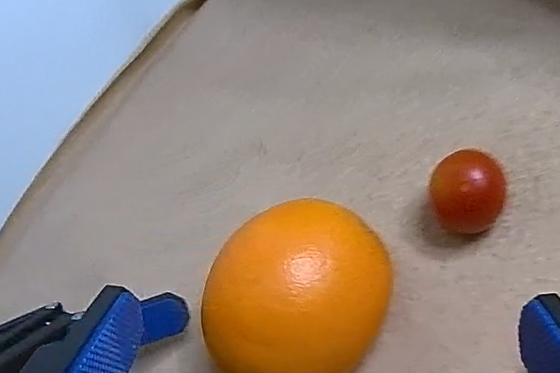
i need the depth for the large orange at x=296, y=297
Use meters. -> About 0.154 meters.
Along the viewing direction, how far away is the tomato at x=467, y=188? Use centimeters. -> The tomato at x=467, y=188 sits about 17.4 centimeters away.
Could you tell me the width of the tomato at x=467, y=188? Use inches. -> Best guess: 1.1 inches.
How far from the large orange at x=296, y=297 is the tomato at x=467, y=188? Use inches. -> Around 2.7 inches, point to point.
